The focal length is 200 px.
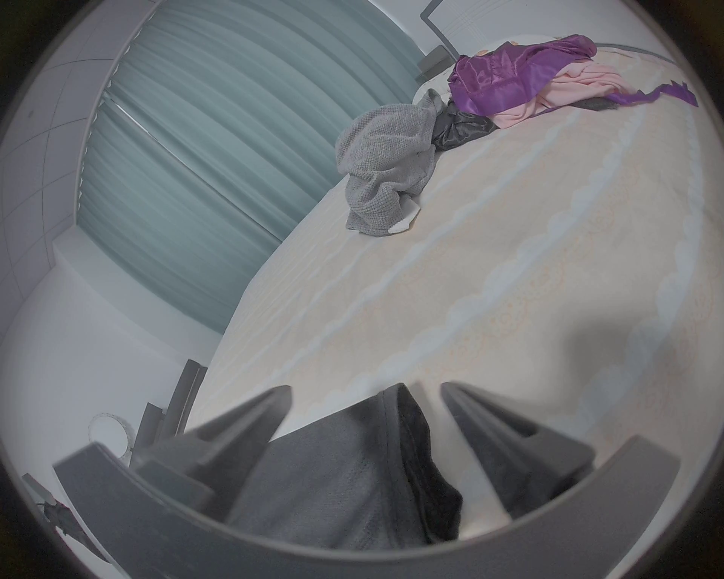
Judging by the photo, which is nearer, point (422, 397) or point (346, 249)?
point (422, 397)

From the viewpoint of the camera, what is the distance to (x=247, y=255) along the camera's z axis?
151.5 centimetres

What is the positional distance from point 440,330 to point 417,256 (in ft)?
0.248

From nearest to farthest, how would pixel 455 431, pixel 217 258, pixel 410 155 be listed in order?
pixel 455 431
pixel 410 155
pixel 217 258

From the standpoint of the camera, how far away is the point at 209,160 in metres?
1.002

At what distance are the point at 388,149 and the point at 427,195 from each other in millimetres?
79

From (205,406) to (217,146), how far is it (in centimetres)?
152.4

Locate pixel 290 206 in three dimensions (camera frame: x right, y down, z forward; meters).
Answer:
(-0.516, -0.604, 1.317)

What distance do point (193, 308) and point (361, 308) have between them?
252.4cm

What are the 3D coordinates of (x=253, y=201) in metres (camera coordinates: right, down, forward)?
(-0.790, -0.647, 1.251)

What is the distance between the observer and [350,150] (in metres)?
0.244

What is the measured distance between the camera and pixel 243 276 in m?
1.640

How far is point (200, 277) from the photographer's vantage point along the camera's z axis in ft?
5.176

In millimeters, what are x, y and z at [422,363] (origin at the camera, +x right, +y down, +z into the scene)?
(35, 43, 107)

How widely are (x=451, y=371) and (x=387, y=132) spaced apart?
0.960 feet

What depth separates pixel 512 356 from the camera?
7.4 centimetres

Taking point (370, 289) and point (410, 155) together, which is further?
point (410, 155)

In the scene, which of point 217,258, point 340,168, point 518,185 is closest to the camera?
point 518,185

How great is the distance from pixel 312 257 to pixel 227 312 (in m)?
2.057

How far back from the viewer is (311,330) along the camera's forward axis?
0.738ft

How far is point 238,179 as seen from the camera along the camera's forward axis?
3.715 feet

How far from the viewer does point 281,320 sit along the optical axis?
1.054 ft

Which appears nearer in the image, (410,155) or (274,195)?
(410,155)
